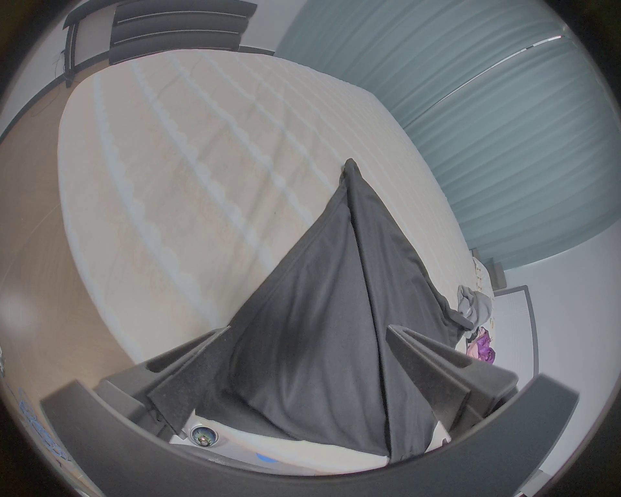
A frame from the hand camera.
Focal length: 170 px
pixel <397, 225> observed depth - 323 millimetres
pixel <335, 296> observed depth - 189 millimetres
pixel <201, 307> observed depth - 122 millimetres
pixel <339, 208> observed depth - 240 millimetres
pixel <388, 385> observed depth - 192 millimetres
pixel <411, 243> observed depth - 361 millimetres
